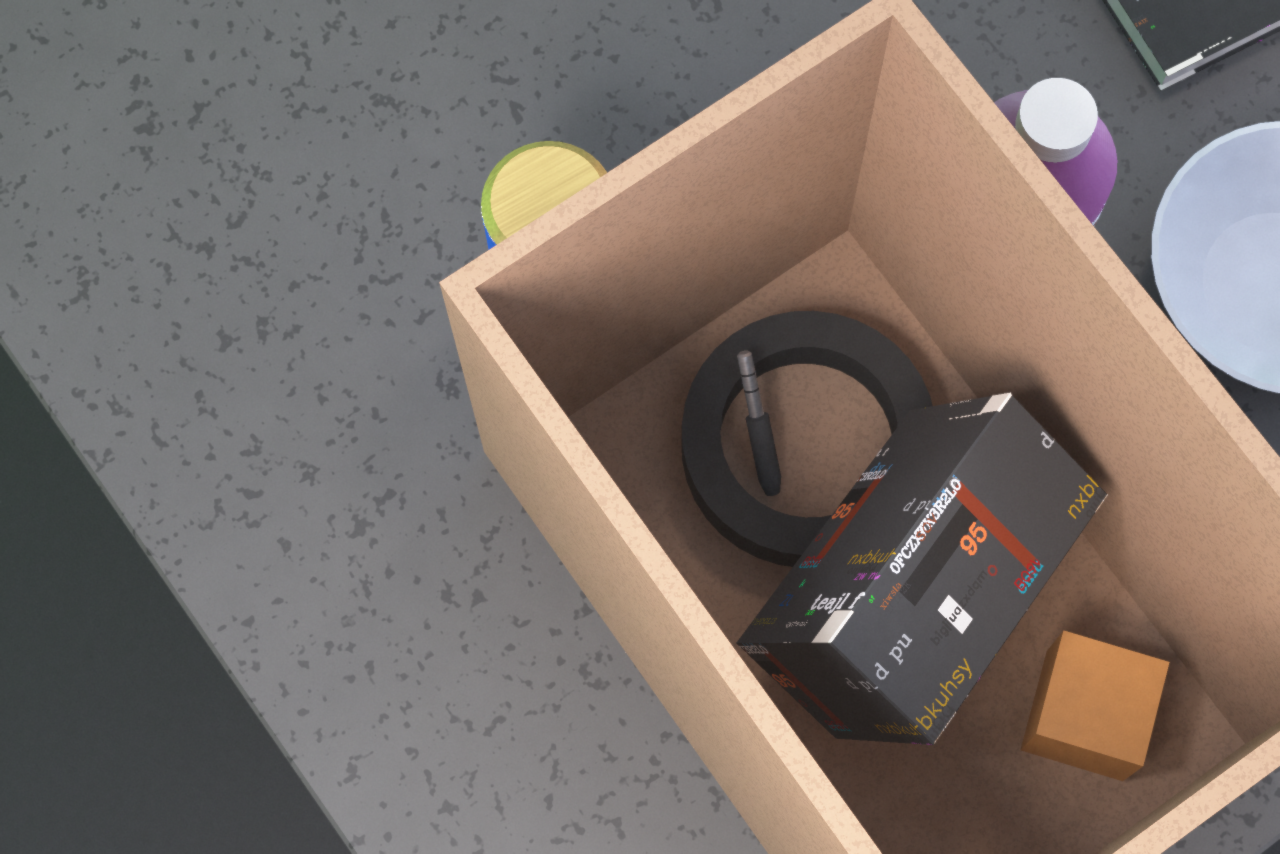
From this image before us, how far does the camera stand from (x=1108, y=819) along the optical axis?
99.6cm

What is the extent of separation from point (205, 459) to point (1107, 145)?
40.9 cm

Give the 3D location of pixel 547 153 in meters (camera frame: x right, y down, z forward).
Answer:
(-0.037, -0.108, 0.941)

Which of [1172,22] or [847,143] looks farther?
[1172,22]

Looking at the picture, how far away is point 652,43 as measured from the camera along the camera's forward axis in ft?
3.609

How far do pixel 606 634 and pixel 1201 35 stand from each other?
38.3 cm

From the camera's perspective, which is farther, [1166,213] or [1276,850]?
[1276,850]

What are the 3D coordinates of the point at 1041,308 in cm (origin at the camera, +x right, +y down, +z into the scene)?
(15.3, -4.5, 90.8)

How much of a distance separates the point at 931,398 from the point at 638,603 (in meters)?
0.227

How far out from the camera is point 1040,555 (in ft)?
3.025

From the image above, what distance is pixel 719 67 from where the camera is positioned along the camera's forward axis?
1096 mm

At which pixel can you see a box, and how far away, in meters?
(924, 571), 0.899 meters

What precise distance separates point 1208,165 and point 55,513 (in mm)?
969

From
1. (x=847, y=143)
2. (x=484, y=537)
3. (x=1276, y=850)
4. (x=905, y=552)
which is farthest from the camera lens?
(x=1276, y=850)

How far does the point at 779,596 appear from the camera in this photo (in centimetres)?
94.8

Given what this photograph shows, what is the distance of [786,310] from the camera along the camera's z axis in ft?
3.477

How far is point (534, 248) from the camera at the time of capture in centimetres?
83.8

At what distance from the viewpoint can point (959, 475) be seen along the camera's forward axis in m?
0.909
